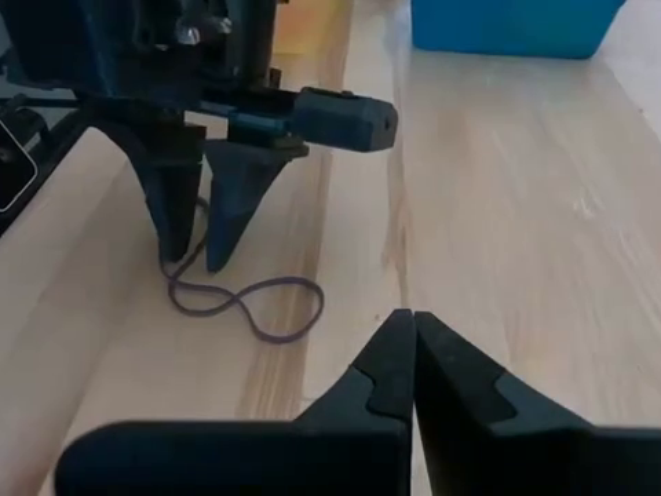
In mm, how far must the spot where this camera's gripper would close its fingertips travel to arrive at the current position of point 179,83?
127

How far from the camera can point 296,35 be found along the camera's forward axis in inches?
15.84

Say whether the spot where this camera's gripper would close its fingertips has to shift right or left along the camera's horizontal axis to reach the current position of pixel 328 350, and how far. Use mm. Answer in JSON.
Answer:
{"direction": "left", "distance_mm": 22}

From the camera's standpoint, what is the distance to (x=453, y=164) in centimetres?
29.3

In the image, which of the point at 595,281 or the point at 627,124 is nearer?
the point at 595,281

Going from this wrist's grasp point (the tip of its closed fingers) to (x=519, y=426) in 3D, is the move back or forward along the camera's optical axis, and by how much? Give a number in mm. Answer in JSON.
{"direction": "back", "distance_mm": 53}

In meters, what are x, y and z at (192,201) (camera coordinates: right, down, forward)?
(-0.074, -0.025, 0.250)

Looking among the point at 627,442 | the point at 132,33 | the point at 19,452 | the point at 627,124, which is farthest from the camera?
the point at 627,124

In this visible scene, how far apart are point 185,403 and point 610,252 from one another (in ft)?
0.754

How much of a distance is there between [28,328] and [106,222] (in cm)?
7.3

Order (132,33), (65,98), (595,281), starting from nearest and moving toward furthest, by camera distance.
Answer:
1. (132,33)
2. (595,281)
3. (65,98)

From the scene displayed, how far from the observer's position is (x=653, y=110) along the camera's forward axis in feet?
1.062

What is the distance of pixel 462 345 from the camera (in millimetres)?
82

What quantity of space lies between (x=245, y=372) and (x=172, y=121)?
5.15 inches

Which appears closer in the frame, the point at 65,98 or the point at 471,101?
the point at 471,101

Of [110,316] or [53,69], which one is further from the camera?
[110,316]

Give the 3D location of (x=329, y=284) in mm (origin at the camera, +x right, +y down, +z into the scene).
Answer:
(0, 19, 233)

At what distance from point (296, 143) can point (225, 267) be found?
0.080 metres

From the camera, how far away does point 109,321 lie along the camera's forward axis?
227 mm

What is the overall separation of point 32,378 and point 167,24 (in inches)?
6.41

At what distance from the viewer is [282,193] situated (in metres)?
0.284

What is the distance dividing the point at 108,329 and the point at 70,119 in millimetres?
207

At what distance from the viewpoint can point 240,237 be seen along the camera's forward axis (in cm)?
23.8

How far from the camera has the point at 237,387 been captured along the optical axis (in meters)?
0.199

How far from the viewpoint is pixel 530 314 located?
0.693 ft

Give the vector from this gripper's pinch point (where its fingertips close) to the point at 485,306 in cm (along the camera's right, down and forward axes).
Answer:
(5.6, 1.0, 10.9)

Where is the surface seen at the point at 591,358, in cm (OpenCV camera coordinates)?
(12.0, 5.1, 19.3)
